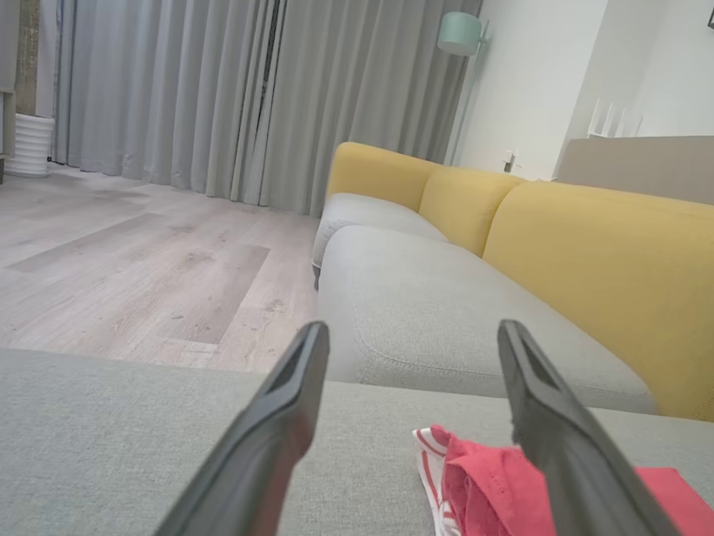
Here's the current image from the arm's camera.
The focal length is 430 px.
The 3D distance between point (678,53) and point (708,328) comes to 1.5 meters.
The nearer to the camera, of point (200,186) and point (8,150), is point (8,150).
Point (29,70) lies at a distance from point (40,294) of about 2.1 meters.
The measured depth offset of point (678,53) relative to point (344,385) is 1.1 meters.
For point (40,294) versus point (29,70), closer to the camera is point (40,294).
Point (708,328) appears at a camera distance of 0.6 meters.
